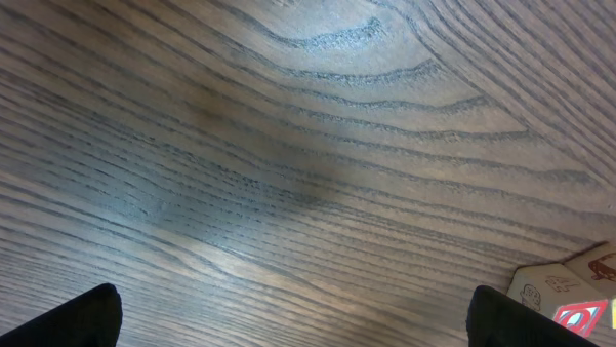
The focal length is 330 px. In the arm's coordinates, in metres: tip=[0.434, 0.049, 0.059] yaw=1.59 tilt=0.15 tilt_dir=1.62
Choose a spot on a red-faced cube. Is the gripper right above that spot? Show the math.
Red-faced cube: pixel (548, 287)
Where the gripper would land: (266, 196)
Offset right in the picture ≈ 0.156 m
Offset up in the picture ≈ -0.060 m
Picture right, in the arm's axes = (cos(yaw), sin(yaw)) = (cos(1.59), sin(1.59)) = (-0.019, 1.000)
Picture up, in the arm's axes = (-sin(yaw), cos(yaw)) = (-1.000, -0.019)
Move = offset right · picture right + offset up · picture up = 0.156 · (-0.019, 1.000) + (-0.060) · (-1.000, -0.019) = (0.057, 0.157) m
Goal = tip + move = (0.434, 0.049) + (0.057, 0.157) = (0.491, 0.206) m
Distance to move = √(0.057² + 0.157²) = 0.167 m
Lined up (within 0.02 m)? 0.167 ≥ 0.02, so no
